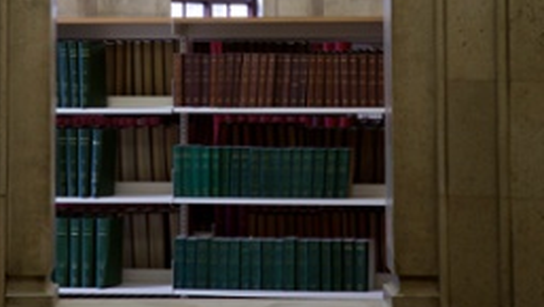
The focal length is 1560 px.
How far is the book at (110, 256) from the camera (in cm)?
727.7
